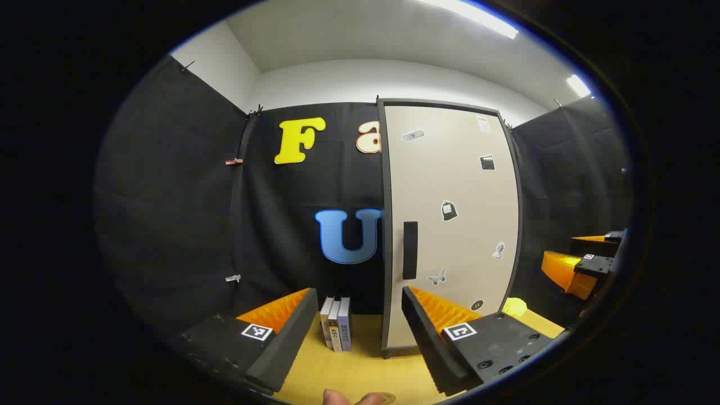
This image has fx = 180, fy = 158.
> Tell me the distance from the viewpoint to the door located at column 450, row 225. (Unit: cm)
36.3
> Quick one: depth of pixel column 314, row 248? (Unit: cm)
86.3
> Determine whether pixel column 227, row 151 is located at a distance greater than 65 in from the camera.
No
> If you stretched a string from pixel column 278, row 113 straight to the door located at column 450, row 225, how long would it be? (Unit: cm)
113.7
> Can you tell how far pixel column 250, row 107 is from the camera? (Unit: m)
0.923
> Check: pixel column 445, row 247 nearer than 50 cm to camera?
Yes
